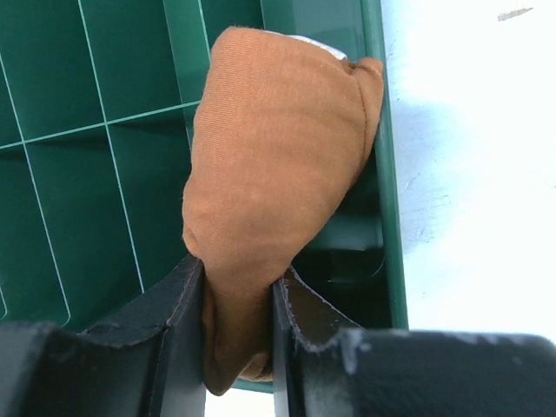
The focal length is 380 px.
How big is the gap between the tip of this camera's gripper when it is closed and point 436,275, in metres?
0.111

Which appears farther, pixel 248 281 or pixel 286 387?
pixel 248 281

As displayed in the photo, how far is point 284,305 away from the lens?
88 mm

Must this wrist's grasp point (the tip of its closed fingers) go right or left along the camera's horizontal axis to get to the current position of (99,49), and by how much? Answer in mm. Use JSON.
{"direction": "left", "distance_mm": 73}

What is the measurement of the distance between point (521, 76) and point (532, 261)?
0.279 ft

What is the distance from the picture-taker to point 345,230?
0.690ft

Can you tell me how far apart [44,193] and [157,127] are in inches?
2.98

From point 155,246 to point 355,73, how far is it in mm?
146

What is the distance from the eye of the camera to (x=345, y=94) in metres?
0.106

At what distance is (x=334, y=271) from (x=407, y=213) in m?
0.052

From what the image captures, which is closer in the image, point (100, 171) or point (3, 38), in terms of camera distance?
point (3, 38)

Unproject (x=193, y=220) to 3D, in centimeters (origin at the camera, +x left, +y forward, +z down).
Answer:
(2.5, 11.0, 0.3)

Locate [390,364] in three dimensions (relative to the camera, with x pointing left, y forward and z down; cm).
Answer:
(-0.9, 3.2, 1.3)

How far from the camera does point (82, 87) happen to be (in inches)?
8.73

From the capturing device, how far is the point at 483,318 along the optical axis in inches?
7.75

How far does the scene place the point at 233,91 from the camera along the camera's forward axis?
0.104m

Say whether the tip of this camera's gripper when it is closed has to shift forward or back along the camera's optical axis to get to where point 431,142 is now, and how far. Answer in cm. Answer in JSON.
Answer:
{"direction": "forward", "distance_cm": 3.8}

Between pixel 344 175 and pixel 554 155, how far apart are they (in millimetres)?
118

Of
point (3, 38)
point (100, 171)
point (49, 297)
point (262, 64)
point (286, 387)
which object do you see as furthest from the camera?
point (49, 297)

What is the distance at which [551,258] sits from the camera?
0.181m

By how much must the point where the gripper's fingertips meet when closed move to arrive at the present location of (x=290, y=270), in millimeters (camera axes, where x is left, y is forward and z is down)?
(-18, -36, 0)

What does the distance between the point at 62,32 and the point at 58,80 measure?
2.9 centimetres

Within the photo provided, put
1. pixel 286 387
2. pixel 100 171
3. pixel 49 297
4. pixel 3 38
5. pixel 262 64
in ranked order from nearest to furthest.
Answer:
pixel 286 387, pixel 262 64, pixel 3 38, pixel 100 171, pixel 49 297

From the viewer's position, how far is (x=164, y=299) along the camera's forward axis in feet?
0.291

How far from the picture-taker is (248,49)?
0.103 m

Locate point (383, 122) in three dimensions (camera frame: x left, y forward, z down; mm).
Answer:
(-32, 117, -26)
